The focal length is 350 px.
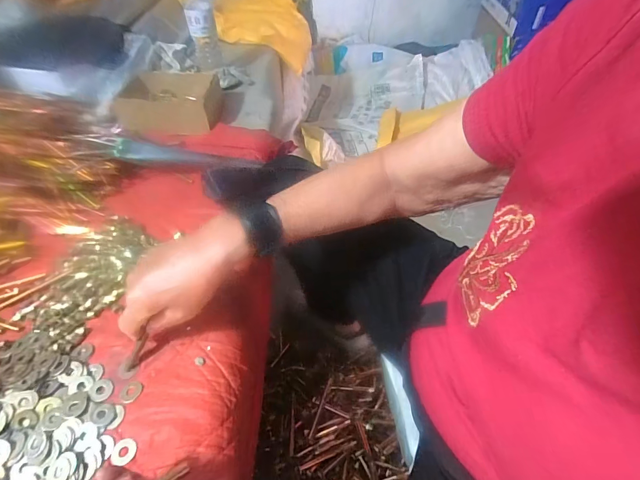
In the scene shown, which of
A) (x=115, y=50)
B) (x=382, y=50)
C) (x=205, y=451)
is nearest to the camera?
(x=205, y=451)

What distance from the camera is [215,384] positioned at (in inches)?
14.26

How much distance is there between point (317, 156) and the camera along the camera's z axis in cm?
131.8

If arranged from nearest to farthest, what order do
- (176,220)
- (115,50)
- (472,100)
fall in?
(472,100) < (176,220) < (115,50)

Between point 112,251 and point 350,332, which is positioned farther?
point 350,332

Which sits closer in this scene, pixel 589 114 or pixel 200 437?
pixel 589 114

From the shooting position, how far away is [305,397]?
628 mm

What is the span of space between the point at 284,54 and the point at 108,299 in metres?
0.95

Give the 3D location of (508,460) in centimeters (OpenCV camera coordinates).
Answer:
(13.7, 16.0, 25.5)

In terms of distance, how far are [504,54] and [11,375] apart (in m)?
1.85

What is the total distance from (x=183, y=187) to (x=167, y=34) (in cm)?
66.4

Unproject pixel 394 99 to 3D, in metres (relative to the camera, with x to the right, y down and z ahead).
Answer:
(0.332, -0.624, 1.559)

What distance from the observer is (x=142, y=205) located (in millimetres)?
562

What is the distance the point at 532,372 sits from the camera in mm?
236

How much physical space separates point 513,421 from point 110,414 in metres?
0.36

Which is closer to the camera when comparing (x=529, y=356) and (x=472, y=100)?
(x=529, y=356)

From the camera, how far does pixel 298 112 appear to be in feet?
4.22

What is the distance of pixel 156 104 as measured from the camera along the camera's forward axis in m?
0.70

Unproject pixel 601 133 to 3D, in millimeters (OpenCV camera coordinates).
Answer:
(165, -63, 206)

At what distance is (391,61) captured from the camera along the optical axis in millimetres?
1596

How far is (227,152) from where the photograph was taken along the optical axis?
25.68 inches

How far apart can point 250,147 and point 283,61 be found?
23.39 inches

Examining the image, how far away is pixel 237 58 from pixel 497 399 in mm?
1161
